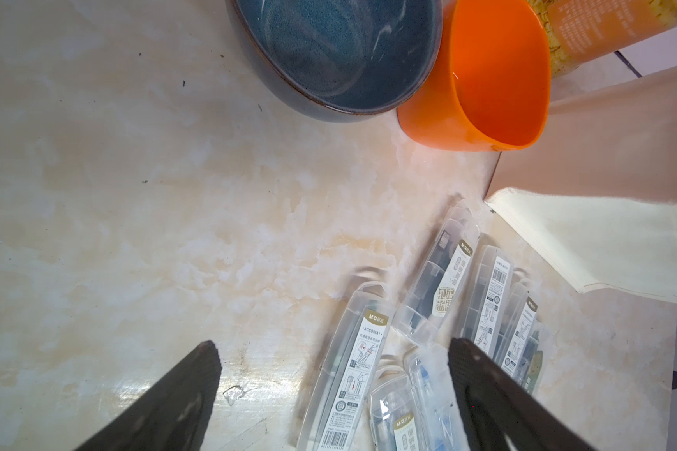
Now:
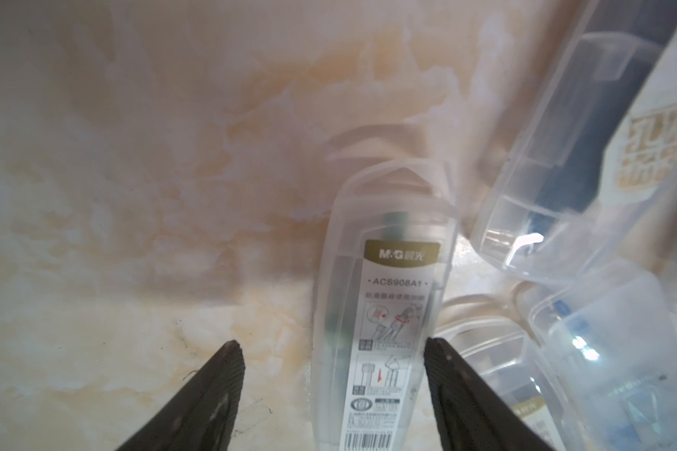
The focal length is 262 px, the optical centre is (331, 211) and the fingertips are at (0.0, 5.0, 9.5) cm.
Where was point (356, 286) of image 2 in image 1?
[358, 329]
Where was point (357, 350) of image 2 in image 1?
[348, 366]
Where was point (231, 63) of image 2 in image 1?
[331, 229]
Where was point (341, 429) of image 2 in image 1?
[325, 426]
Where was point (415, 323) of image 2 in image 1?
[373, 354]
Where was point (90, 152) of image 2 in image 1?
[261, 240]
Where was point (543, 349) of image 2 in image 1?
[413, 384]
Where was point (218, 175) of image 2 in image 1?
[309, 267]
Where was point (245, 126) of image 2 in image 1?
[327, 252]
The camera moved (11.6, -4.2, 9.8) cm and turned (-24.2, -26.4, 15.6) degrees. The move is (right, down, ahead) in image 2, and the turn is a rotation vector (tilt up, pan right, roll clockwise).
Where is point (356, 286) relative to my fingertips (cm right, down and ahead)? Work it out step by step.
Match in image 1: (358, 329)
Lens distortion: small
Without the rotation = (358, 329) rotated by (24.2, 26.4, -15.6) degrees = (508, 190)
Shift in x = 508 - 356 = 152 px
Pixels from centre = 508 - 331 = 177 px
Depth = (focal length * move right - pixels from centre * move ahead) / shift = (262 * 11.6 - 177 * 9.8) / 152 = (3039.2 - 1734.6) / 152 = 1304.6 / 152 = 8.6 cm
Right of the camera: about 0.8 cm
Down from the camera: about 2.3 cm
Offset = (right, down, depth) - fingertips = (0.8, 2.3, 8.6) - (0.0, 5.0, 9.5) = (0.8, -2.7, -0.9) cm
Between the fingers? no
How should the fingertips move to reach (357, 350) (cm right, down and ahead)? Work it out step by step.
Match in image 1: (348, 366)
Lens distortion: small
Without the rotation = (348, 366) rotated by (24.2, 26.4, -15.6) degrees = (500, 227)
Shift in x = 500 - 357 = 143 px
Pixels from centre = 500 - 331 = 169 px
Depth = (focal length * move right - pixels from centre * move ahead) / shift = (262 * 11.6 - 169 * 9.8) / 143 = (3039.2 - 1656.2) / 143 = 1383 / 143 = 9.7 cm
Right of the camera: about 1.0 cm
Down from the camera: about 4.8 cm
Offset = (right, down, depth) - fingertips = (1.0, 4.8, 9.7) - (0.0, 5.0, 9.5) = (1.0, -0.2, 0.2) cm
Between the fingers? yes
